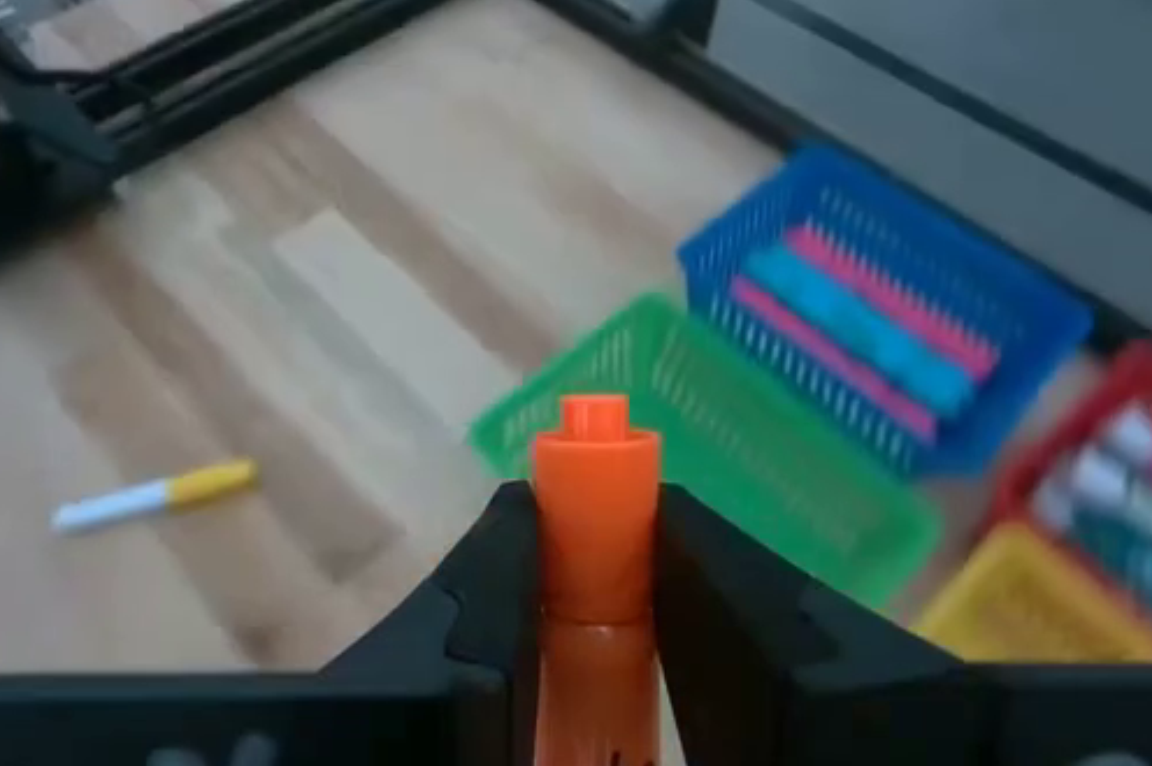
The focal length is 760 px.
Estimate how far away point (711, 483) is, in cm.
34.8
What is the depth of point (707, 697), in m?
0.078
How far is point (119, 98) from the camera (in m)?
0.462
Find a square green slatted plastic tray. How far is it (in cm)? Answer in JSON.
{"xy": [758, 456], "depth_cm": 34.5}
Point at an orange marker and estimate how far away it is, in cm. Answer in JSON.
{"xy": [598, 458], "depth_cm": 9.3}
